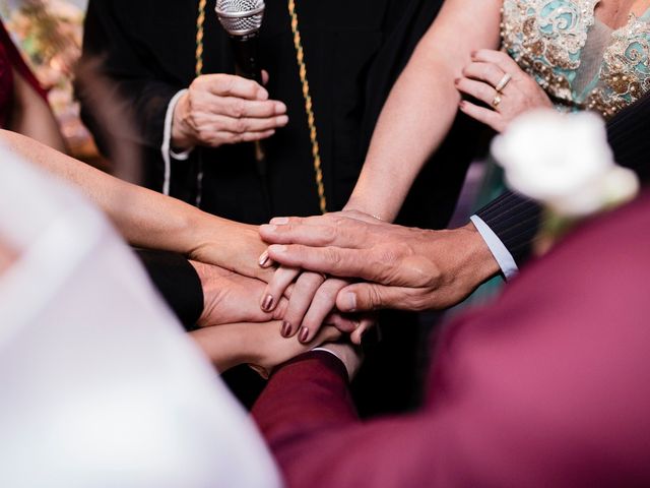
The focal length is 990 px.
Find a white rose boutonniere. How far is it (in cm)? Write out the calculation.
Location: (563, 167)
Opposite edges: (507, 130), (620, 204)
Size in the image = √((620 - 507)² + (204 - 130)²) = 135 px
True size ≈ 8.4 cm
Distance = focal length · true size / size in the image = 990 · 8.4 / 135 = 61.6 cm
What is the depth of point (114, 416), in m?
0.522
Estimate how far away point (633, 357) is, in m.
0.506
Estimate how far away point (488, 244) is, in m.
0.881
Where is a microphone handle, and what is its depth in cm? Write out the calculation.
Location: (253, 73)
Opposite edges: (243, 37), (269, 216)
Size in the image = √((269 - 243)² + (216 - 37)²) = 181 px
True size ≈ 17.0 cm
Distance = focal length · true size / size in the image = 990 · 17.0 / 181 = 93.0 cm
